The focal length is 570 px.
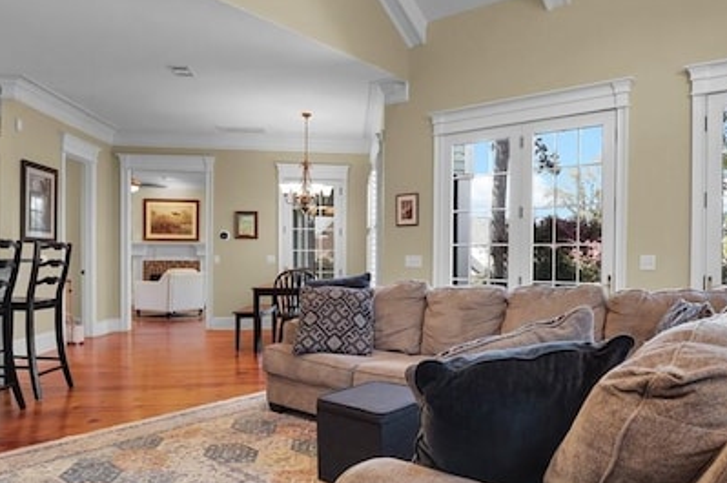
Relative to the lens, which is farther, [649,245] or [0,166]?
[0,166]

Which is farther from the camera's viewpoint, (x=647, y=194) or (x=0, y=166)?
(x=0, y=166)

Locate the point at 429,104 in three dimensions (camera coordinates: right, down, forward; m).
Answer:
(0.67, -1.34, 5.64)

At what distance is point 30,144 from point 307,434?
4.73 metres

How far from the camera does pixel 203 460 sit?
118 inches

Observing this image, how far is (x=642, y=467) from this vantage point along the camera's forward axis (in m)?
0.85

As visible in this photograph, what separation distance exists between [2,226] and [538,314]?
5.24 meters

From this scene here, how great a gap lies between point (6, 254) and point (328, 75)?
3792 millimetres

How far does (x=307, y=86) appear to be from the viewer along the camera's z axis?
19.7 ft

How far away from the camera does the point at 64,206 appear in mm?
7026

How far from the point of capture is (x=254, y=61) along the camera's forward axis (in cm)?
530

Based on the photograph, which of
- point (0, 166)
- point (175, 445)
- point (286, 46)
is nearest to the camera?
point (175, 445)

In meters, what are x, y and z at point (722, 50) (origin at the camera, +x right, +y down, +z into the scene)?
(2.55, -1.36, 3.83)

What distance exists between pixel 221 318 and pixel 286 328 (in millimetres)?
4716

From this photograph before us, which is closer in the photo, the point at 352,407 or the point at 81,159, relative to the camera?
the point at 352,407

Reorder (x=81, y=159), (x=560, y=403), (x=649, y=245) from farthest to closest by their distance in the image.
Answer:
(x=81, y=159)
(x=649, y=245)
(x=560, y=403)

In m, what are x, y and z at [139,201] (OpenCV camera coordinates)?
(-4.18, -0.74, 11.54)

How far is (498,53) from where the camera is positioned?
5099 mm

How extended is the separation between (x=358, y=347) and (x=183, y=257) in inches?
332

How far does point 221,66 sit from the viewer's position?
18.0 feet

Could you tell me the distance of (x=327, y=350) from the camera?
3648 mm

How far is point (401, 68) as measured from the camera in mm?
5725

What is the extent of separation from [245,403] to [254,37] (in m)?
2.82
